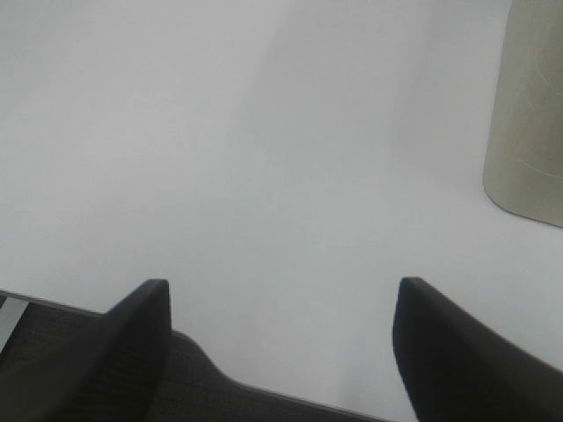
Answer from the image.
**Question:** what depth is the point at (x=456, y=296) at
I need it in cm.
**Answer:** 34 centimetres.

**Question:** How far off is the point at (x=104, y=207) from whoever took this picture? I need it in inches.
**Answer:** 15 inches.

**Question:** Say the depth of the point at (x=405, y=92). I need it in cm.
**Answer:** 47 centimetres.

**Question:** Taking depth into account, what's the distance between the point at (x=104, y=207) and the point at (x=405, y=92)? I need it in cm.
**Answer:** 32 centimetres.

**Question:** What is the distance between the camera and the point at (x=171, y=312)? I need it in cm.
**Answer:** 34 centimetres.

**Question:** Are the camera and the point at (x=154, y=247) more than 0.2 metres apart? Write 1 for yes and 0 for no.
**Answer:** 1

